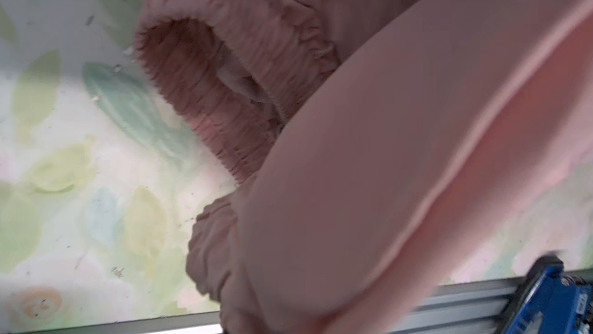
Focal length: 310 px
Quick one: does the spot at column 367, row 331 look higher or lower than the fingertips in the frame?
lower
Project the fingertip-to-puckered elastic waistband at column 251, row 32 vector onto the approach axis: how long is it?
6.6cm
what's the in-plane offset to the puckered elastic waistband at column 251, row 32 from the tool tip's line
0.2cm to the right and 6.8cm up
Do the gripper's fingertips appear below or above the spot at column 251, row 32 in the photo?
below
